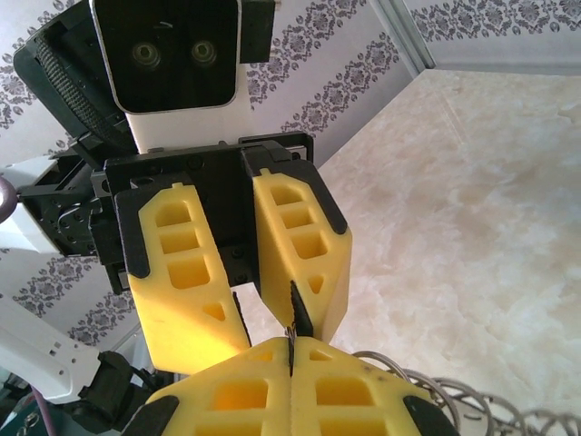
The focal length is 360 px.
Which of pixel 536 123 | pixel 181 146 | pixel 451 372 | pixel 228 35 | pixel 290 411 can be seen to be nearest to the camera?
pixel 290 411

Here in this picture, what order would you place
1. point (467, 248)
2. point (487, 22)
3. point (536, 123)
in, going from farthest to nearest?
1. point (487, 22)
2. point (536, 123)
3. point (467, 248)

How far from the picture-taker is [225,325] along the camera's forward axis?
0.302 ft

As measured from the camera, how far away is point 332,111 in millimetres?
761

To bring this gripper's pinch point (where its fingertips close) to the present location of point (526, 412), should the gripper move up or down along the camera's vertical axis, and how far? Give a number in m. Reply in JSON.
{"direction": "down", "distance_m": 0.106}

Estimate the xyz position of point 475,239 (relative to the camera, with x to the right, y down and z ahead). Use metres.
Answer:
(0.201, 0.019, 0.387)

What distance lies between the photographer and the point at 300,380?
0.227 ft

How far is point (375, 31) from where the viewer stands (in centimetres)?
71.7

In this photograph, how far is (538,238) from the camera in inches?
13.42

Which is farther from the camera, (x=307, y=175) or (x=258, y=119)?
(x=258, y=119)

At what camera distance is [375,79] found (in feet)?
2.487

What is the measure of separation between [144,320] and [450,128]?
553 millimetres

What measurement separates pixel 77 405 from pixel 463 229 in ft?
1.719

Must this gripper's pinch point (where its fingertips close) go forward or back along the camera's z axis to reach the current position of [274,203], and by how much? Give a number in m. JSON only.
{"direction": "forward", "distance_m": 0.031}

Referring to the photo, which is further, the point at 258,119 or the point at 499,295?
the point at 258,119

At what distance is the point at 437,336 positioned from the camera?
13.55 inches

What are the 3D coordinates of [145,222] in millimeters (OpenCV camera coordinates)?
(-45, 0, 111)

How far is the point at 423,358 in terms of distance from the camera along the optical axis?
340 millimetres

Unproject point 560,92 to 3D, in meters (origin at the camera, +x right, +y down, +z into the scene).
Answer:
(0.338, -0.163, 0.443)

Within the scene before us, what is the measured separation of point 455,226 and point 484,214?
1.31 inches

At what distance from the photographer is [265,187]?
0.422 ft

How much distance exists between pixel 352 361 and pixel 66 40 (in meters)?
0.187

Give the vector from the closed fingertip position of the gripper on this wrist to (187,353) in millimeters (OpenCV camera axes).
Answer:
(-29, 1, 5)

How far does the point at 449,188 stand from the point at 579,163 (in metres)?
0.134

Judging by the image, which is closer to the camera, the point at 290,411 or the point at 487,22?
the point at 290,411

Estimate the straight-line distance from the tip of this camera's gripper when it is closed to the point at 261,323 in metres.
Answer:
0.457
